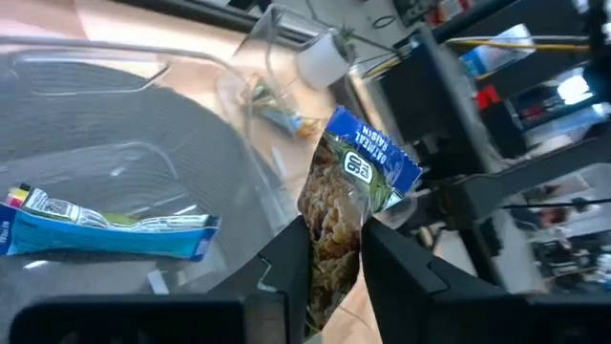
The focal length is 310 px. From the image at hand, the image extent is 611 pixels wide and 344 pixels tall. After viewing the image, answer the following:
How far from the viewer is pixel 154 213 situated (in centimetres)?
24.6

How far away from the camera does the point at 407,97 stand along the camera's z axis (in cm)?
89.0

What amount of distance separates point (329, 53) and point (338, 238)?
0.443 meters

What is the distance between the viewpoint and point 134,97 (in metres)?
0.270

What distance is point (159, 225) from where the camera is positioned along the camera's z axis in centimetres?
21.5

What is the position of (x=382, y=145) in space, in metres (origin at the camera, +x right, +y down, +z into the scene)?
(0.023, -0.009, 0.094)

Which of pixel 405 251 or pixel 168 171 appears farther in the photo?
pixel 168 171

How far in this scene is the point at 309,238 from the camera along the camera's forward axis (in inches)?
3.53

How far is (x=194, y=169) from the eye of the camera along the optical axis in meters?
0.290

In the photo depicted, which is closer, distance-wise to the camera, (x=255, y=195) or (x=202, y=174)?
(x=202, y=174)

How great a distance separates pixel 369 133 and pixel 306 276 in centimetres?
4.6

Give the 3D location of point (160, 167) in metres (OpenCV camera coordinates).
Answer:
(-0.126, -0.006, 0.264)

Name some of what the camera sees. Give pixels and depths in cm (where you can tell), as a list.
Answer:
- clear tray (143, 153)
- granola bar (344, 191): 9.0 cm

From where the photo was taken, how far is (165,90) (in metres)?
0.299

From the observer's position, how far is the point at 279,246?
8.0 centimetres

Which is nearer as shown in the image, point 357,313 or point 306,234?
point 306,234

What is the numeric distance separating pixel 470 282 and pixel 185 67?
34.3 cm

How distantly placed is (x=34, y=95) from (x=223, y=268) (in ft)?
0.626
